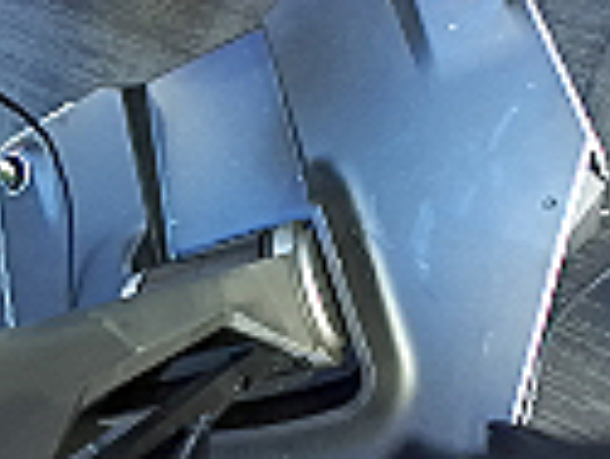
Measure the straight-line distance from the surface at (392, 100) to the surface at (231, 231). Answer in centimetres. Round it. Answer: 21cm
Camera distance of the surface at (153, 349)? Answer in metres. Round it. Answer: About 0.18m.
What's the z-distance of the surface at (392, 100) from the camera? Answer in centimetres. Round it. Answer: It's 40cm away.
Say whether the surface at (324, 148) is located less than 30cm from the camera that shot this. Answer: nope
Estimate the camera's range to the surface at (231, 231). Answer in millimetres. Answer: Estimated at 462mm.
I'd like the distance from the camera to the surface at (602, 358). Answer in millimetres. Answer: About 571mm.
